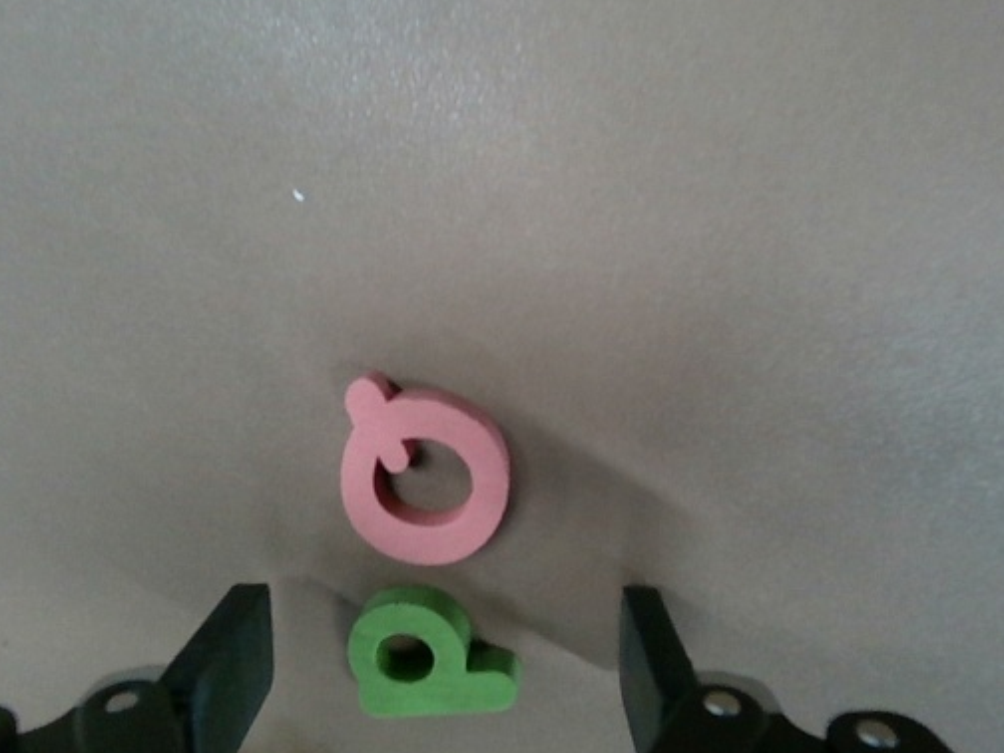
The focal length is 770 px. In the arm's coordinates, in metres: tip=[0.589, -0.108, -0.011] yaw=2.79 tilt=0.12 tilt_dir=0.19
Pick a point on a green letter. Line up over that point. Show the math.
Green letter: at (427, 654)
Spot straight below the gripper: (444, 645)
Offset right in the picture ≈ -0.003 m
Offset up in the picture ≈ 0.000 m
Picture right, in the arm's axes = (cos(yaw), sin(yaw)) = (cos(2.79), sin(2.79)) = (-0.939, 0.344)
Picture up, in the arm's axes = (-sin(yaw), cos(yaw)) = (-0.344, -0.939)
Move = offset right × picture right + offset up × picture up = -0.003 × (-0.939, 0.344) + 0.000 × (-0.344, -0.939) = (0.003, -0.001) m
Goal = tip + move = (0.589, -0.108) + (0.003, -0.001) = (0.592, -0.109) m
Length of the move = √(0.003² + (-0.001)²) = 0.003 m
Lined up already (within 0.02 m)? 0.003 < 0.02, so yes
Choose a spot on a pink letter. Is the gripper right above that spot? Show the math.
Pink letter: at (427, 475)
Spot straight below the gripper: (444, 645)
Offset right in the picture ≈ -0.001 m
Offset up in the picture ≈ 0.039 m
Picture right, in the arm's axes = (cos(yaw), sin(yaw)) = (cos(2.79), sin(2.79)) = (-0.939, 0.344)
Picture up, in the arm's axes = (-sin(yaw), cos(yaw)) = (-0.344, -0.939)
Move = offset right × picture right + offset up × picture up = -0.001 × (-0.939, 0.344) + 0.039 × (-0.344, -0.939) = (-0.012, -0.037) m
Goal = tip + move = (0.589, -0.108) + (-0.012, -0.037) = (0.577, -0.145) m
Length of the move = √((-0.012)² + (-0.037)²) = 0.039 m
Lined up (within 0.02 m)? 0.039 ≥ 0.02, so no
